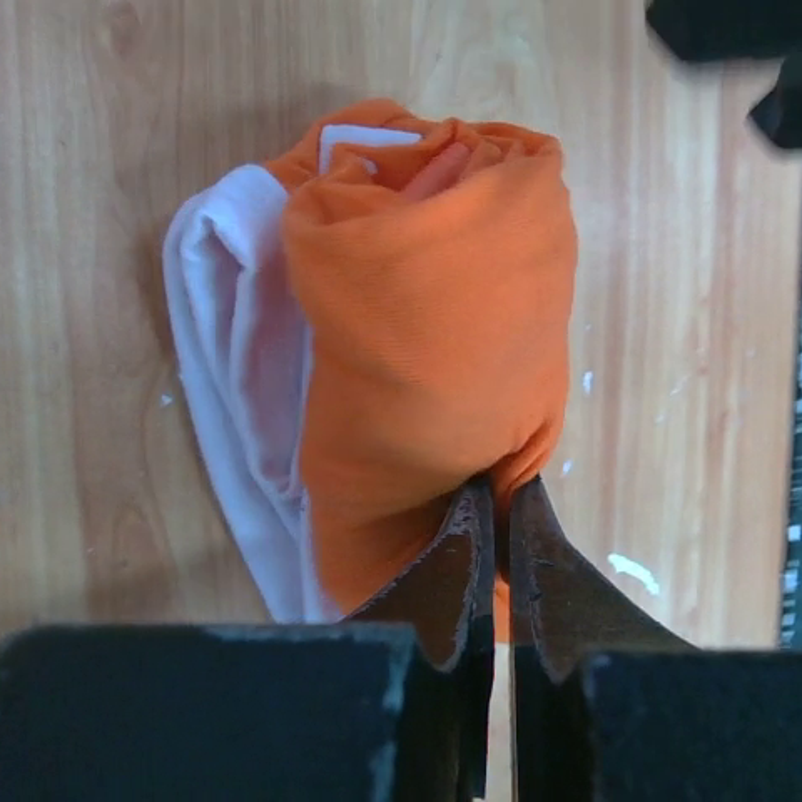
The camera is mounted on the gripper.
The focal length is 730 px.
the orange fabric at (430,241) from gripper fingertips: 61 mm
